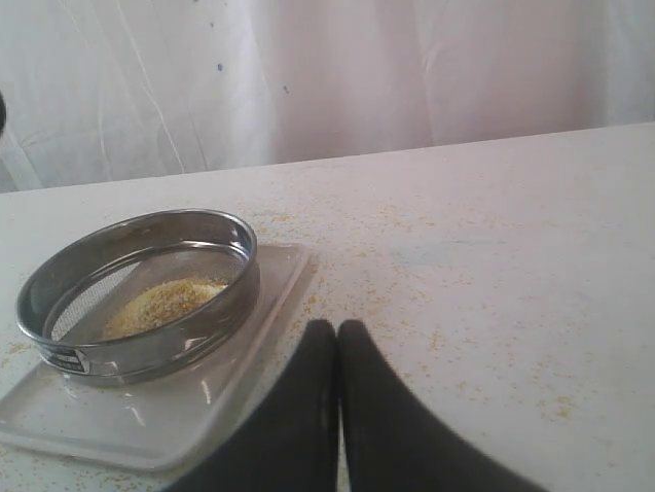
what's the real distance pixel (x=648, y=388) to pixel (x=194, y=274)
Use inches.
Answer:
About 15.4 inches
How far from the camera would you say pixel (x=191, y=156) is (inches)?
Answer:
About 34.6 inches
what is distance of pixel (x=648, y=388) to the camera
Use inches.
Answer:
About 12.3 inches
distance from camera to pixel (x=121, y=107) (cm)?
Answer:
About 85.8 centimetres
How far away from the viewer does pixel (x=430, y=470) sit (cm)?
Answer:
About 6.2 centimetres
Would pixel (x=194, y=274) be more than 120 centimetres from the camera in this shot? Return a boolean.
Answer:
False
